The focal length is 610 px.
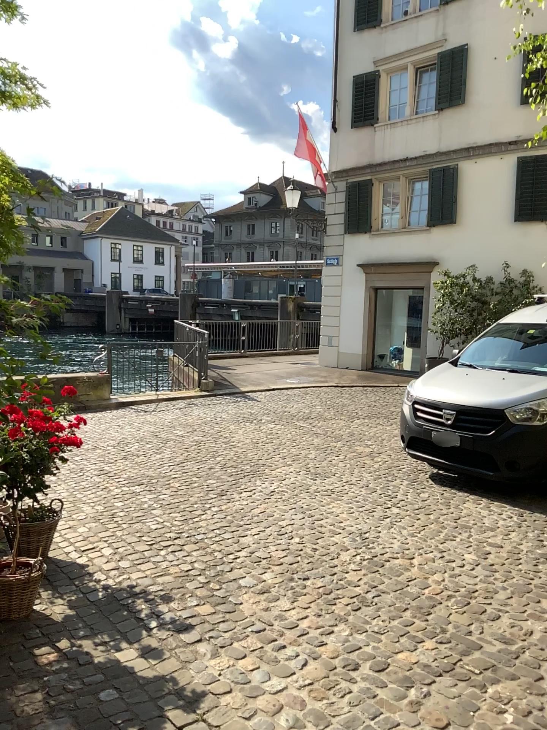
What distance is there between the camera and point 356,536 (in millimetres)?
4219

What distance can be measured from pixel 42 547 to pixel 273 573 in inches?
51.8

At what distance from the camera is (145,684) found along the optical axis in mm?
2541

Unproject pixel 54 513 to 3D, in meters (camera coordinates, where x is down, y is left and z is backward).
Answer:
(0.83, 1.22, -3.36)

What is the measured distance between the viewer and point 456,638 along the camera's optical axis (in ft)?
9.48

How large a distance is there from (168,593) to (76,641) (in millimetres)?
595

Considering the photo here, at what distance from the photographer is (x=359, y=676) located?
2566mm

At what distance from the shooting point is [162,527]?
14.3ft

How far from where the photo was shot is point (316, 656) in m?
2.71

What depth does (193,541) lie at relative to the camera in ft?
13.4

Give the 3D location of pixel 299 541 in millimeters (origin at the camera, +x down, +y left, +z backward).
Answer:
(1212, -166, -4105)

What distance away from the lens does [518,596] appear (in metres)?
3.36

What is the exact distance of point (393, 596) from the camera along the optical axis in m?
3.33

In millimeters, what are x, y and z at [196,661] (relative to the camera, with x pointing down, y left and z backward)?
(1329, 348, -2697)

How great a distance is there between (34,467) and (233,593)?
1271 millimetres
